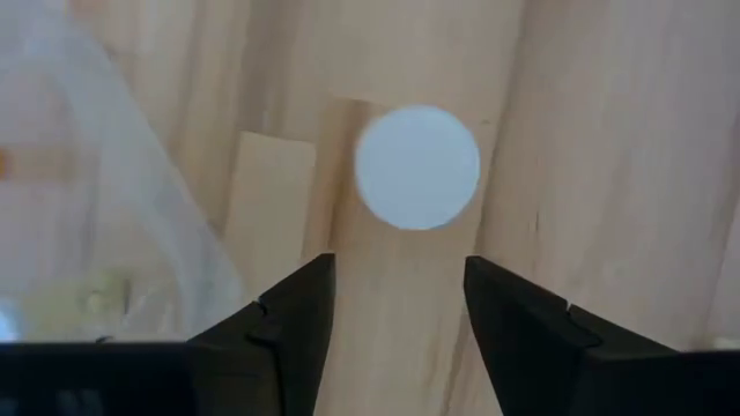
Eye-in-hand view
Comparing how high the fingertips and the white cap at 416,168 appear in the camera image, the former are lower.
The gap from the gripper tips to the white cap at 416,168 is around 44 millimeters.
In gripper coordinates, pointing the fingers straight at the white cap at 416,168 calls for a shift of 6 millimeters to the right and 24 millimeters up.
